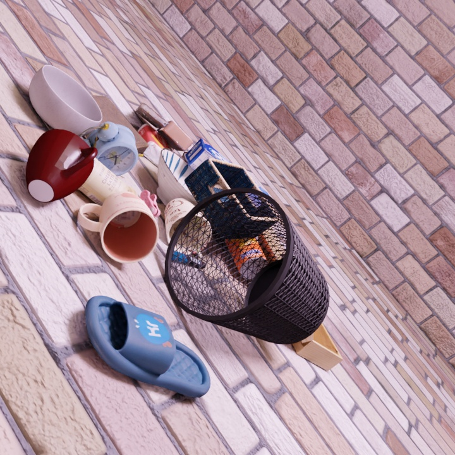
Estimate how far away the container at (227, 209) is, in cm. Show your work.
Edges: (202, 163), (255, 236)
Actual span ≈ 17.9 cm
Span in pixels = sqrt((255 - 202)^2 + (236 - 163)^2) = 90 px
Focal length ≈ 580 px
Distance from the camera = focal length * actual span / span in pixels = 580 * 17.9 / 90 = 115.4 cm
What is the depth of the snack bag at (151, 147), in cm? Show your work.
Edges: (147, 123), (156, 165)
Actual span ≈ 9.8 cm
Span in pixels = sqrt((156 - 147)^2 + (165 - 123)^2) = 43 px
Distance from the camera = focal length * actual span / span in pixels = 580 * 9.8 / 43 = 132.2 cm
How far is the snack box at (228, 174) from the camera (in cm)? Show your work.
Edges: (188, 188), (263, 189)
Actual span ≈ 16.7 cm
Span in pixels = sqrt((263 - 188)^2 + (189 - 188)^2) = 75 px
Distance from the camera = focal length * actual span / span in pixels = 580 * 16.7 / 75 = 129.1 cm
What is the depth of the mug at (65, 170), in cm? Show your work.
Edges: (54, 128), (54, 200)
Actual span ≈ 9.7 cm
Span in pixels = 200 - 128 = 72 px
Distance from the camera = focal length * actual span / span in pixels = 580 * 9.7 / 72 = 78.1 cm
